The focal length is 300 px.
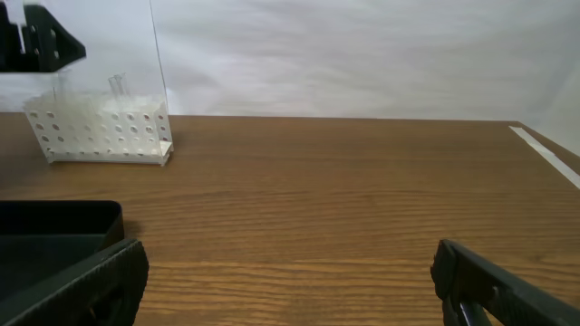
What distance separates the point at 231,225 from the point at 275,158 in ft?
0.56

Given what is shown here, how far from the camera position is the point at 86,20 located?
51.9cm

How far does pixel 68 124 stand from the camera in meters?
0.42

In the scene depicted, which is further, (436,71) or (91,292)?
(436,71)

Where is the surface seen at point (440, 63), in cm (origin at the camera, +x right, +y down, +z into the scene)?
(30.8, -20.7, 59.8)

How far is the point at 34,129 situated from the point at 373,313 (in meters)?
0.51

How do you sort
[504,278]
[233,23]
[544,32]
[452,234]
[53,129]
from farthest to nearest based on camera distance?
[544,32] → [233,23] → [53,129] → [452,234] → [504,278]

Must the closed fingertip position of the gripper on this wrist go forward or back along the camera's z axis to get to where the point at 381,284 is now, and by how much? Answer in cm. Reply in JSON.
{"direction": "forward", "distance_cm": 19.2}

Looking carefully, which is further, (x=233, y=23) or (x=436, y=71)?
(x=436, y=71)

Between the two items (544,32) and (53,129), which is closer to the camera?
(53,129)

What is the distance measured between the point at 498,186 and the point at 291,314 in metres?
0.39

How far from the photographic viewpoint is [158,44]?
0.55 m

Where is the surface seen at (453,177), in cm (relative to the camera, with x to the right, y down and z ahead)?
(25.9, 1.9, 46.5)

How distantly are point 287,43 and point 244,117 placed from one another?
0.17m

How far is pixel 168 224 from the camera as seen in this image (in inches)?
13.79

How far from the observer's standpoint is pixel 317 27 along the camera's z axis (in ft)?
1.81

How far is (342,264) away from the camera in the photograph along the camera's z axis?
1.020 feet

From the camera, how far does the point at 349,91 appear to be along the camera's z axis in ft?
2.03

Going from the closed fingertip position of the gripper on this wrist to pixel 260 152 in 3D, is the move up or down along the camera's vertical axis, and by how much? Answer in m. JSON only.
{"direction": "up", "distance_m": 0.053}

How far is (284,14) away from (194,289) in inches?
18.66

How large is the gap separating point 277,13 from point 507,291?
0.56 m

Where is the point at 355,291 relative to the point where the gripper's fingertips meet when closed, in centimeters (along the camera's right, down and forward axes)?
(6.4, 9.0, 18.5)

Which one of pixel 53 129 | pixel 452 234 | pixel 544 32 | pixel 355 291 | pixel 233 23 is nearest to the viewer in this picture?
pixel 355 291

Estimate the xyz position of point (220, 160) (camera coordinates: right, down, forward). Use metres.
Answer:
(-0.109, -0.008, 0.476)

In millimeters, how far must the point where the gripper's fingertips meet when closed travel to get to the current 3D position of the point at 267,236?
247

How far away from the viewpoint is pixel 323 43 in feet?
1.86

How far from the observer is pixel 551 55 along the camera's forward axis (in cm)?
60.1
